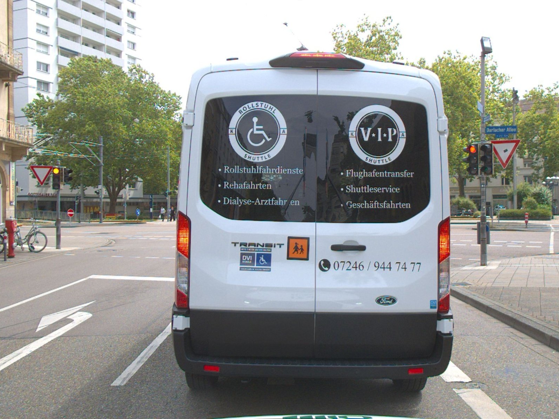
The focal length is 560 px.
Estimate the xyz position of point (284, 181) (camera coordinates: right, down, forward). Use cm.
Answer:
(4, -18, 393)

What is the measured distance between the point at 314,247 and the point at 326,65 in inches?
46.3

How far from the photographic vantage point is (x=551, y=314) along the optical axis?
7367 mm

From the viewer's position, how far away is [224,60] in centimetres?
391

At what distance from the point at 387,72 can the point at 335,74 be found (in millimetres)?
363

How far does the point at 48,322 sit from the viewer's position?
793cm

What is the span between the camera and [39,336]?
708 centimetres

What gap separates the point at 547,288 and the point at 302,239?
7350 millimetres

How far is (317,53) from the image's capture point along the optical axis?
3.79m

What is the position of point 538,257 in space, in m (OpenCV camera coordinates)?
(7.91, 1.38, 16.95)

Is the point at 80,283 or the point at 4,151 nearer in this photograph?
the point at 80,283

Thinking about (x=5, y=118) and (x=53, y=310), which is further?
(x=5, y=118)

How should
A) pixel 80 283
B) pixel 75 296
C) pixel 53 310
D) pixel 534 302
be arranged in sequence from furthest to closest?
pixel 80 283 → pixel 75 296 → pixel 53 310 → pixel 534 302

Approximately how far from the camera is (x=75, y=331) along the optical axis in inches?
282

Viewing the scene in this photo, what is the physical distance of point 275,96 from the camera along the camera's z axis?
12.9 feet

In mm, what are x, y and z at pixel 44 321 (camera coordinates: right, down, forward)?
(-3277, 1485, 8007)

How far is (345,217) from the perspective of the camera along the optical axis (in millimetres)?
3795

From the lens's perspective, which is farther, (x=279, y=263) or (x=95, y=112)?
(x=95, y=112)

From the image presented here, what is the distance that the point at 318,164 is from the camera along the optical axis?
12.4 feet

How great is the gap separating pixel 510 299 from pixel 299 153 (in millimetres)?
6181

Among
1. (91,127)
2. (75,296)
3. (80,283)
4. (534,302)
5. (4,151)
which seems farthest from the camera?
(91,127)

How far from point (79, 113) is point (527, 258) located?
234 ft

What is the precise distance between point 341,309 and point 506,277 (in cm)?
859
